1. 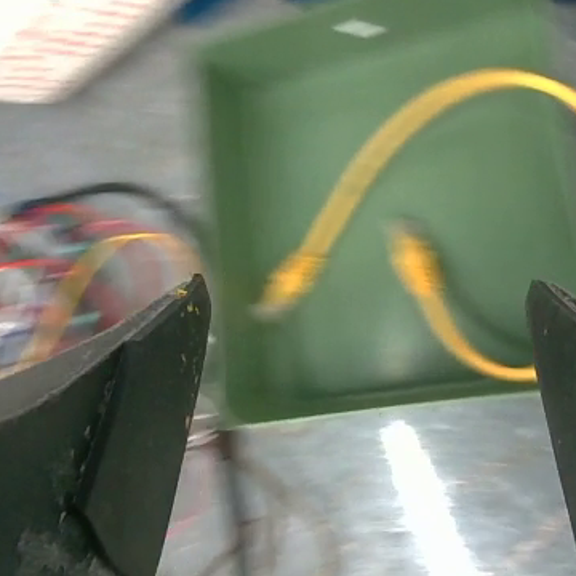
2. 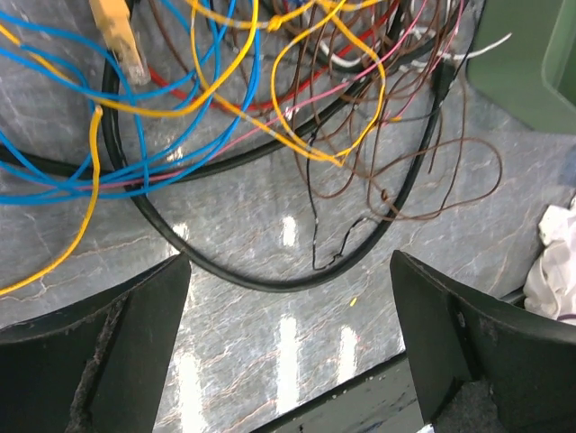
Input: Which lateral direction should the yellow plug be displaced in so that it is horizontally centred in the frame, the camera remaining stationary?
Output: Right
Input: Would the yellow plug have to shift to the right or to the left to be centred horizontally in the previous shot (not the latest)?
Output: Left
